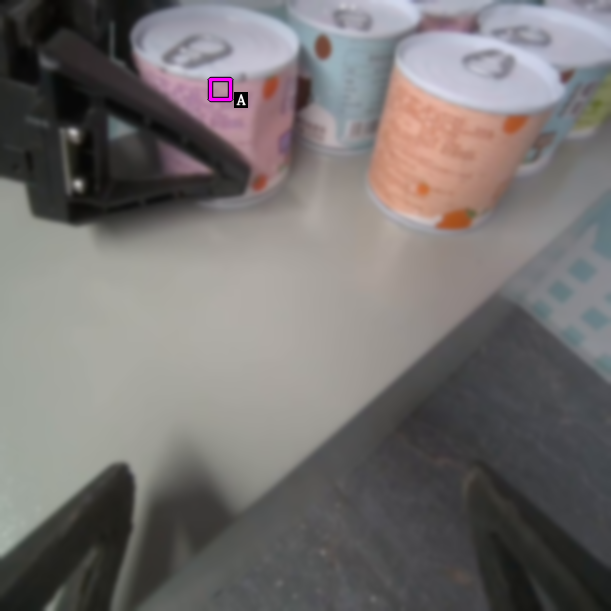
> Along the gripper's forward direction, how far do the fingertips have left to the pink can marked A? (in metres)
0.102
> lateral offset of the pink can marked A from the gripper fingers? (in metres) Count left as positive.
+0.030
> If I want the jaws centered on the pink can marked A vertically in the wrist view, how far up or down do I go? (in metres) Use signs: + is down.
-0.094
